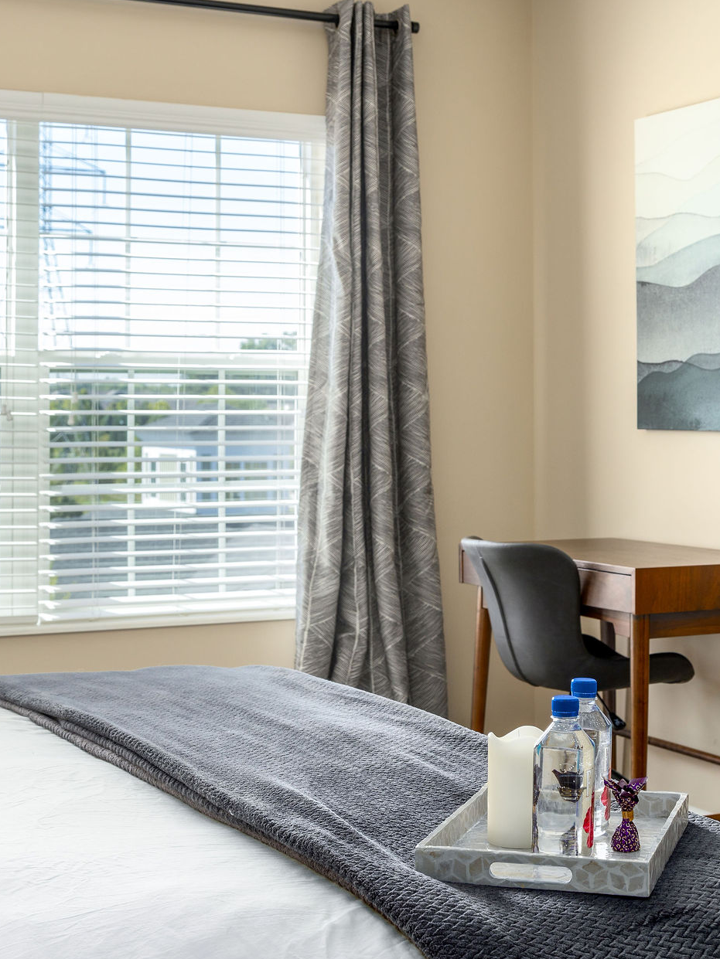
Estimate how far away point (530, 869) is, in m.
1.539
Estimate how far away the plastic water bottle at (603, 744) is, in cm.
171.0
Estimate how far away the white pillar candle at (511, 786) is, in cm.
159.2
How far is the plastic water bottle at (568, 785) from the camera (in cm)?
161.9
